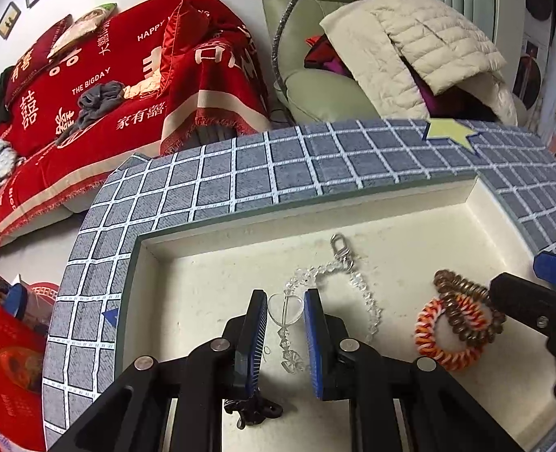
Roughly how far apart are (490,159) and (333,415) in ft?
1.106

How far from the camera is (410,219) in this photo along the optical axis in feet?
0.609

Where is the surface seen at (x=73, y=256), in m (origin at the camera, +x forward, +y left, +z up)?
(0.206, 0.224, -0.031)

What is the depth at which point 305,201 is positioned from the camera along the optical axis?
0.566 ft

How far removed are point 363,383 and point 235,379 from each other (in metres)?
0.039

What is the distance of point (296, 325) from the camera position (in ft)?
0.474

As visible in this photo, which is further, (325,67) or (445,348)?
(325,67)

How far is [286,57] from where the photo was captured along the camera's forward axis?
2.507 ft

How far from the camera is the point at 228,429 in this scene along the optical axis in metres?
0.106

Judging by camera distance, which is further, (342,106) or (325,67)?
(325,67)

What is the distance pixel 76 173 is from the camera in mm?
772

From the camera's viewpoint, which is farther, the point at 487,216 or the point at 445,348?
the point at 487,216

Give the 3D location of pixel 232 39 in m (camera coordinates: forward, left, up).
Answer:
(0.853, 0.203, 0.806)

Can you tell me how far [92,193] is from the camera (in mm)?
888

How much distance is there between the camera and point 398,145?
25.9 centimetres

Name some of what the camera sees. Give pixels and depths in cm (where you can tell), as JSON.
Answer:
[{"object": "clear crystal bead chain", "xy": [359, 280]}, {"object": "cream tray", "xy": [210, 267], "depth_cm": 18.1}]

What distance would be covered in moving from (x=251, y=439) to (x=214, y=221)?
14.3 centimetres
